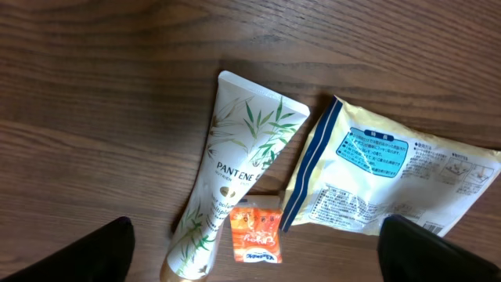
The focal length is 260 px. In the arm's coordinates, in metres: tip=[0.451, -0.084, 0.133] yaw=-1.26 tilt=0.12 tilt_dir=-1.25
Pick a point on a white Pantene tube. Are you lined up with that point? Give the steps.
White Pantene tube: pixel (258, 117)
Going straight down, the gripper lands at: (232, 122)
Offset right in the image ≈ 0.020 m
Offset up in the image ≈ 0.003 m
Image right, in the arm's axes = (cos(yaw), sin(yaw)) = (cos(-1.26), sin(-1.26)) = (0.306, -0.952)
Image up, in the arm's axes = (-sin(yaw), cos(yaw)) = (0.952, 0.306)
Move = offset right · image right + offset up · image up = 0.020 · (0.306, -0.952) + 0.003 · (0.952, 0.306) = (0.009, -0.018) m
Target = tip + move = (0.451, -0.084) + (0.009, -0.018) = (0.460, -0.102) m
Length of the move = √(0.009² + (-0.018)²) = 0.02012 m
Lined up (within 0.02 m)? 0.02012 ≥ 0.02, so no
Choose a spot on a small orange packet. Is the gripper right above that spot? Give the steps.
Small orange packet: pixel (256, 212)
Going straight down, the gripper lands at: (232, 122)
Offset right in the image ≈ 0.020 m
Offset up in the image ≈ -0.094 m
Image right, in the arm's axes = (cos(yaw), sin(yaw)) = (cos(-1.26), sin(-1.26)) = (0.306, -0.952)
Image up, in the arm's axes = (-sin(yaw), cos(yaw)) = (0.952, 0.306)
Move = offset right · image right + offset up · image up = 0.020 · (0.306, -0.952) + (-0.094) · (0.952, 0.306) = (-0.083, -0.048) m
Target = tip + move = (0.451, -0.084) + (-0.083, -0.048) = (0.368, -0.132) m
Length of the move = √((-0.083)² + (-0.048)²) = 0.096 m
Lined up (within 0.02 m)? 0.096 ≥ 0.02, so no
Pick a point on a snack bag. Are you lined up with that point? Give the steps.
Snack bag: pixel (378, 169)
Going straight down, the gripper lands at: (232, 122)
Offset right in the image ≈ 0.125 m
Offset up in the image ≈ -0.045 m
Image right, in the arm's axes = (cos(yaw), sin(yaw)) = (cos(-1.26), sin(-1.26)) = (0.306, -0.952)
Image up, in the arm's axes = (-sin(yaw), cos(yaw)) = (0.952, 0.306)
Move = offset right · image right + offset up · image up = 0.125 · (0.306, -0.952) + (-0.045) · (0.952, 0.306) = (-0.005, -0.133) m
Target = tip + move = (0.451, -0.084) + (-0.005, -0.133) = (0.446, -0.217) m
Length of the move = √((-0.005)² + (-0.133)²) = 0.133 m
Lined up (within 0.02 m)? 0.133 ≥ 0.02, so no
